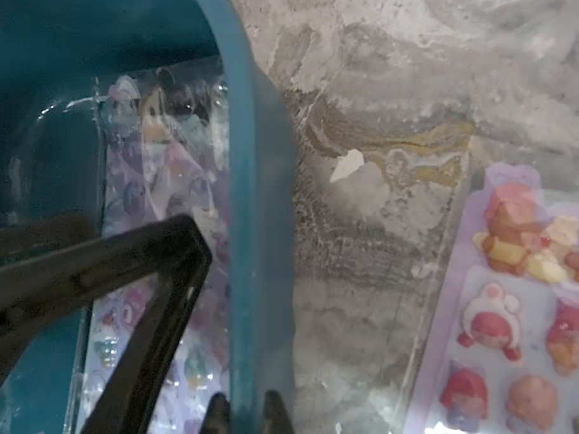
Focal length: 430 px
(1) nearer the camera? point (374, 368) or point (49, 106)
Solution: That's point (374, 368).
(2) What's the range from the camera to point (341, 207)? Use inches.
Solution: 5.8 inches, roughly.
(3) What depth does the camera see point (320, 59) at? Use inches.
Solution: About 5.9 inches.
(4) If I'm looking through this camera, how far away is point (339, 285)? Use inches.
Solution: 5.7 inches or so.
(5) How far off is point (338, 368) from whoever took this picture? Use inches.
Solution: Estimated at 5.7 inches.
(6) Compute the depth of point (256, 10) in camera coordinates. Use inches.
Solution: It's 6.2 inches away.
